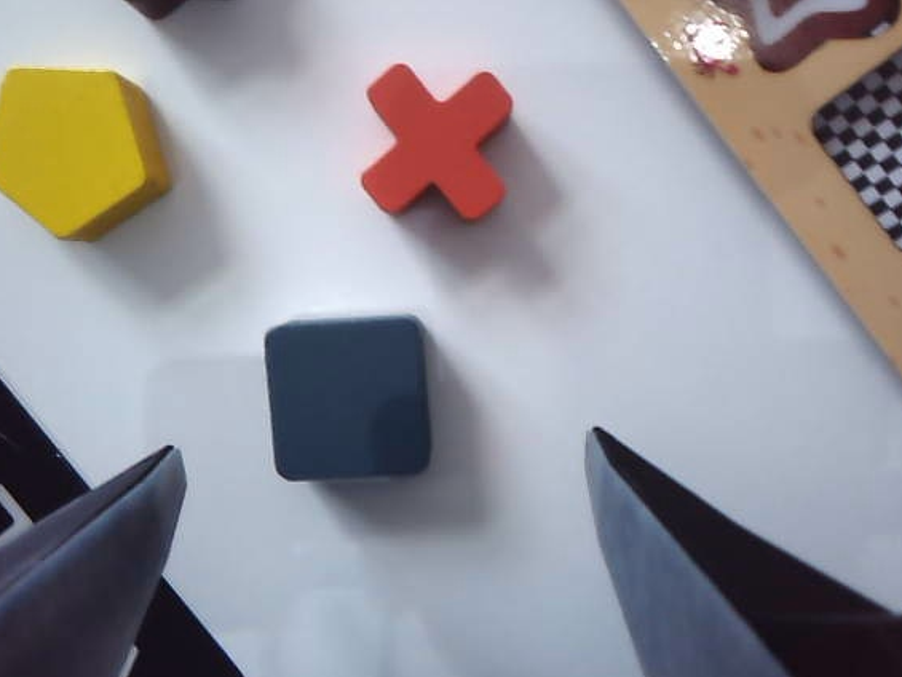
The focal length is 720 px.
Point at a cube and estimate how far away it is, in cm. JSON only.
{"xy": [350, 396], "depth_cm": 14.9}
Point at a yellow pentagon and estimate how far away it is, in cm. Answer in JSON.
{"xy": [71, 154], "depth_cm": 14.9}
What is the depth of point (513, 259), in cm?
15.8
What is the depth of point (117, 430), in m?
0.166
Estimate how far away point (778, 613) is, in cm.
6.6
